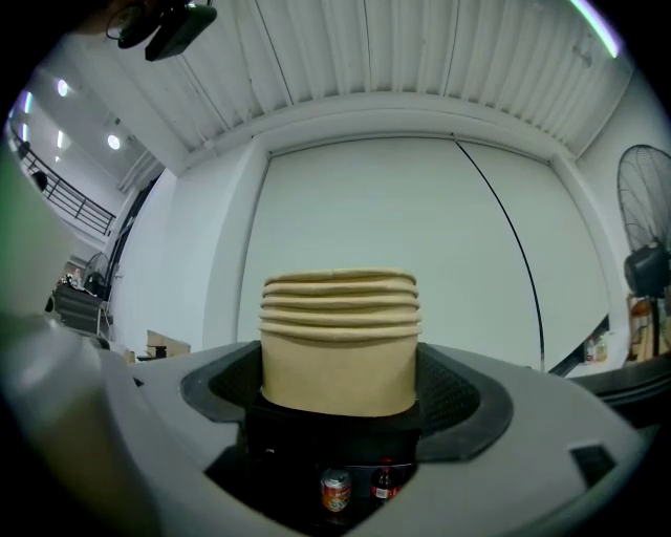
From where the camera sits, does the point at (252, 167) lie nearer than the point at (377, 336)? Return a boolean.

false

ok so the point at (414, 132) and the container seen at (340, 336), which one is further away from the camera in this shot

the point at (414, 132)

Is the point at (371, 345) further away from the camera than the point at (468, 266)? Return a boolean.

false

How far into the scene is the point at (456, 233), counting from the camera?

77.9 cm

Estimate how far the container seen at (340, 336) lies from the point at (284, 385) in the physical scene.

3.9 cm

